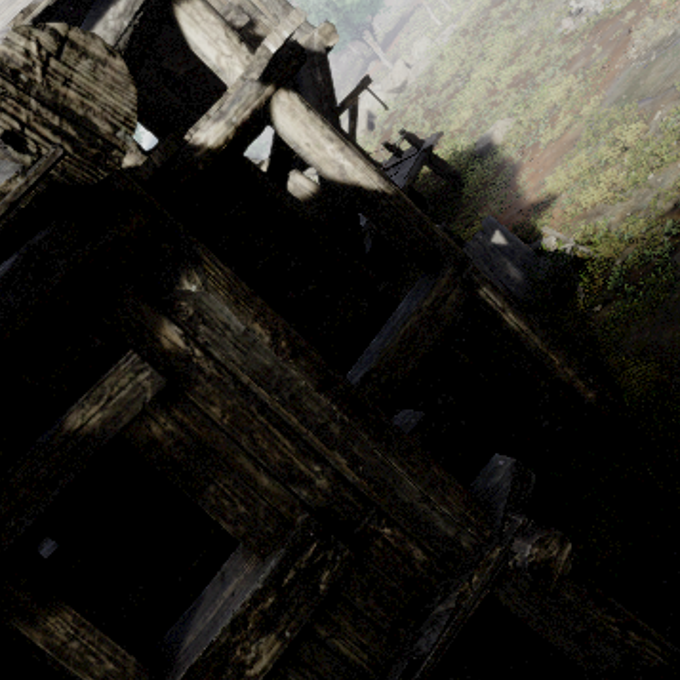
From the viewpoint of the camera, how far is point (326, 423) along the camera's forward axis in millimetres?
3115

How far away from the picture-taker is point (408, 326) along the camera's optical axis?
6149 mm

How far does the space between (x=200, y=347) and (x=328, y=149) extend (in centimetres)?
360

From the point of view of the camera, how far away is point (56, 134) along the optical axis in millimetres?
2100

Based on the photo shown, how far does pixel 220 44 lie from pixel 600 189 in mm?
8463

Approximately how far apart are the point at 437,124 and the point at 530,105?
8679mm

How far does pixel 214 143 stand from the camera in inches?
214

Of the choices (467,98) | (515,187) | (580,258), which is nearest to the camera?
(580,258)

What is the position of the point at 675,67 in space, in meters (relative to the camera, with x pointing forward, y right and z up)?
(13.13, 6.38, 5.29)

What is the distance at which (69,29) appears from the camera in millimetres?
2063

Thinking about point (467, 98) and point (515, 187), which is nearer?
point (515, 187)

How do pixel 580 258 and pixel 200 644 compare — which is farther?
pixel 580 258

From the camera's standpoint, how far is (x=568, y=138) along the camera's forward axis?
15123mm

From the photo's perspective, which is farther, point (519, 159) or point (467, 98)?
point (467, 98)

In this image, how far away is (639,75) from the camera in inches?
561

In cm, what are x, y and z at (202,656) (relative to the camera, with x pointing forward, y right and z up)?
(276, -65, -148)

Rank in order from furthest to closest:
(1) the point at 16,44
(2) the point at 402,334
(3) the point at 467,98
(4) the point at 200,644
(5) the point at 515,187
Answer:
(3) the point at 467,98, (5) the point at 515,187, (2) the point at 402,334, (4) the point at 200,644, (1) the point at 16,44

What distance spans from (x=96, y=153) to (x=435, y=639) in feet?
9.25

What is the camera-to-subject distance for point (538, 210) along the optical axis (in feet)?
45.3

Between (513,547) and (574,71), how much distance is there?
57.8ft

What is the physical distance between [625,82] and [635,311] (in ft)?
27.2

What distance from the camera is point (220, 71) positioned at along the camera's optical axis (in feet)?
18.8

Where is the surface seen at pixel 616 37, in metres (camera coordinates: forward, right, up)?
(16.99, 6.87, 7.71)
